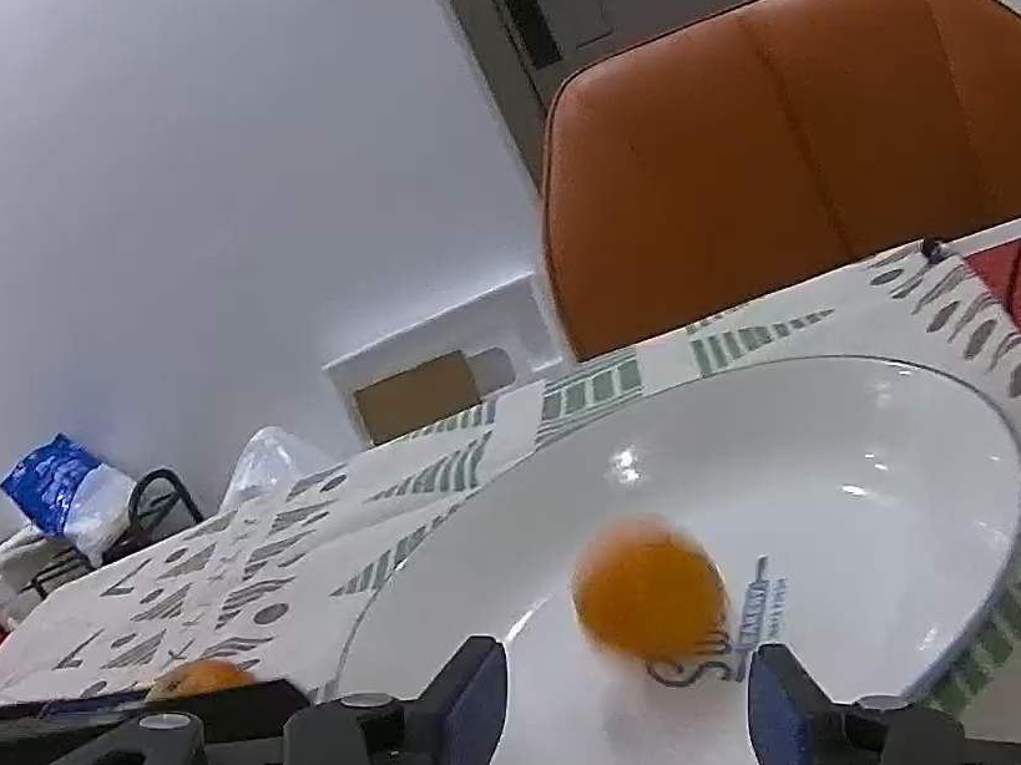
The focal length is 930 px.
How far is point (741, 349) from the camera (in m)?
0.46
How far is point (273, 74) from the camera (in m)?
1.58
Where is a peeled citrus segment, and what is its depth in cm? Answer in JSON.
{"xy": [647, 584], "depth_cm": 25.4}
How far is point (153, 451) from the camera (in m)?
1.90
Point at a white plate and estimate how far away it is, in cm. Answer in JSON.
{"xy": [855, 500], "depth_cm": 28.6}
